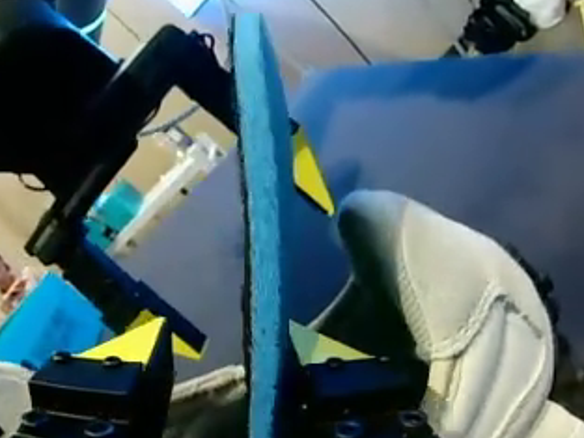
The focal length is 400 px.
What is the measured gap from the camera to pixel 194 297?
1.519 ft

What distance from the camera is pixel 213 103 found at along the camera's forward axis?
0.172 m

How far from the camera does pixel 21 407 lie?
10.4 centimetres

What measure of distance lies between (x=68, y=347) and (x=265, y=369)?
0.566m

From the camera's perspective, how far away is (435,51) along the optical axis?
206.6cm

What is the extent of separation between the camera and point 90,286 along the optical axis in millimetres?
166

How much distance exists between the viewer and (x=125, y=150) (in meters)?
0.172

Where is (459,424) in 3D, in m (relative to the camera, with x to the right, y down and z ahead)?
(0.041, 0.049, 0.078)

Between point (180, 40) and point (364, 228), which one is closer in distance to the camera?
point (364, 228)

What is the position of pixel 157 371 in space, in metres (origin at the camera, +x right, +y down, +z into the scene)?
(-0.032, 0.040, 0.091)

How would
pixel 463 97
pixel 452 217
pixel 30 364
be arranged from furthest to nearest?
pixel 30 364
pixel 463 97
pixel 452 217

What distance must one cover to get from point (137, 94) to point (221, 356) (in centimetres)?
24.7

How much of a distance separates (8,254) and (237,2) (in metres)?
2.169

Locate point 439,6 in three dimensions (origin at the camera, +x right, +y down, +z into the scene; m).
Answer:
(0.909, -1.185, 1.945)

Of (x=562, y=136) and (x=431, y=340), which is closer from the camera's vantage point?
(x=431, y=340)

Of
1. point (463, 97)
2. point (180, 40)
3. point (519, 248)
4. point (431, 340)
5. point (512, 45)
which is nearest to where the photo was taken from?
point (431, 340)

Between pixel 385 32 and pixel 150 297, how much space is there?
7.197ft

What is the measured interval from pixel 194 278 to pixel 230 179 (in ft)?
0.931

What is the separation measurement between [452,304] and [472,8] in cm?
249.8

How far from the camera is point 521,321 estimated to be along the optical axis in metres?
0.085

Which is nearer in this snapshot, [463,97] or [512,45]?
[463,97]

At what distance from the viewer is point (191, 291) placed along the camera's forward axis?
480 mm

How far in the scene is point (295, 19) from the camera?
190.8 cm
